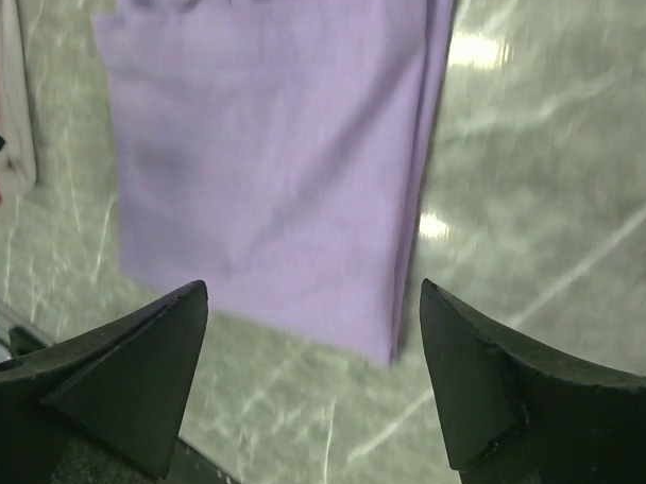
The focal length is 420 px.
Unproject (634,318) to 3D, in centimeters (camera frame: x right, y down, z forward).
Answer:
(13.9, 3.4, 18.3)

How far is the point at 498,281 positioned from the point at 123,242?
11.43 inches

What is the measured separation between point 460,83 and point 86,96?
29.6 centimetres

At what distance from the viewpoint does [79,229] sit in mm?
396

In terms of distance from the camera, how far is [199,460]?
1.312 feet

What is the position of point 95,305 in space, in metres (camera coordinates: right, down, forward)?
(-0.230, 0.064, 0.421)

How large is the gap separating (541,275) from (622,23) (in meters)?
0.11

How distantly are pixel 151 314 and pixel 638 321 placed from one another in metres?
0.20

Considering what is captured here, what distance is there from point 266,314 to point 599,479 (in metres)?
0.23

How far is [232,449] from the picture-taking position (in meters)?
0.37

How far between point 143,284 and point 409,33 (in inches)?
11.66

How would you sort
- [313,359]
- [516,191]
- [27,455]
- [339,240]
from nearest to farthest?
1. [27,455]
2. [516,191]
3. [339,240]
4. [313,359]

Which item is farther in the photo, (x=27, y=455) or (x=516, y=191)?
(x=516, y=191)

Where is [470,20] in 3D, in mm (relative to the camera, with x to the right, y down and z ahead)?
(66, -99, 184)

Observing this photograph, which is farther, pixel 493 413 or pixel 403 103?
pixel 403 103

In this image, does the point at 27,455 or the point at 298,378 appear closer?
the point at 27,455

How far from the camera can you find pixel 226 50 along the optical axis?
254 mm

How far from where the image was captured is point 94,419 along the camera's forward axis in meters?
0.08

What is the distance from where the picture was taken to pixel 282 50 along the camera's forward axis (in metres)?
0.23

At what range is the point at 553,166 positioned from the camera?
18.3 cm

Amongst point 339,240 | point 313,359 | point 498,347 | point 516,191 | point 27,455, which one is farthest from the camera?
point 313,359

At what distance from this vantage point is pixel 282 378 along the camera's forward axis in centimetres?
31.0

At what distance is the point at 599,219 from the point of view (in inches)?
7.07
